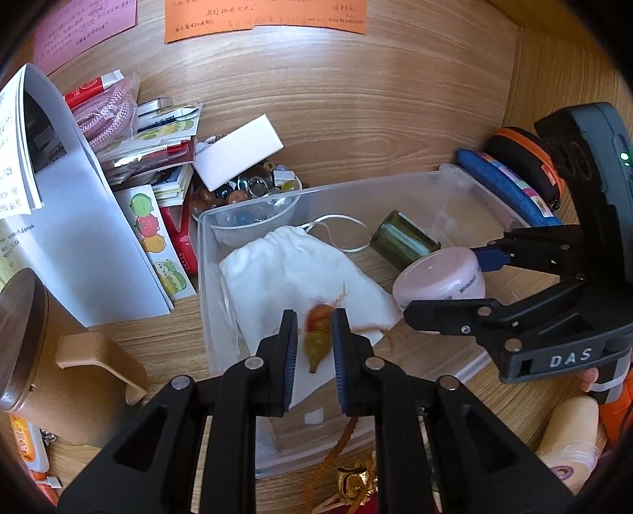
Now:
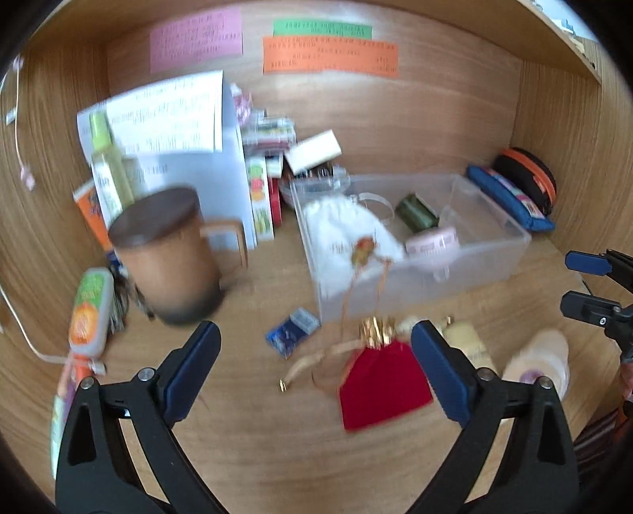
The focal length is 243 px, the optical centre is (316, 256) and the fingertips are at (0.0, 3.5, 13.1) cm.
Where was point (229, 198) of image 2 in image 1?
[116, 250]
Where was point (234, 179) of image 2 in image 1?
[111, 224]
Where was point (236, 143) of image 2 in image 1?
[92, 172]
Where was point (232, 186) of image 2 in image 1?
[112, 234]
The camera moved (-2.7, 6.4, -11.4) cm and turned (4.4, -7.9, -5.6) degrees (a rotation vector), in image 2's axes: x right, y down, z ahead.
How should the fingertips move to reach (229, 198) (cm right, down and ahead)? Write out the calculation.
In image 1: (116, 250)
Lens distortion: too large to triangulate
Depth ~ 26.9 cm
Right of the camera ~ -10.2 cm
Down from the camera ~ -6.8 cm
Offset = (right, down, depth) - fingertips = (-10.2, -6.8, 26.9) - (0.0, 3.5, 13.1) = (-10.2, -10.3, 13.8) cm
Between the fingers? no
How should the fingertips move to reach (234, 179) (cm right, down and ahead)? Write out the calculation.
In image 1: (111, 224)
Lens distortion: too large to triangulate
Depth ~ 25.4 cm
Right of the camera ~ -9.2 cm
Down from the camera ~ -8.7 cm
Offset = (right, down, depth) - fingertips = (-9.2, -8.7, 25.4) - (0.0, 3.5, 13.1) = (-9.2, -12.2, 12.3) cm
Between the fingers? no
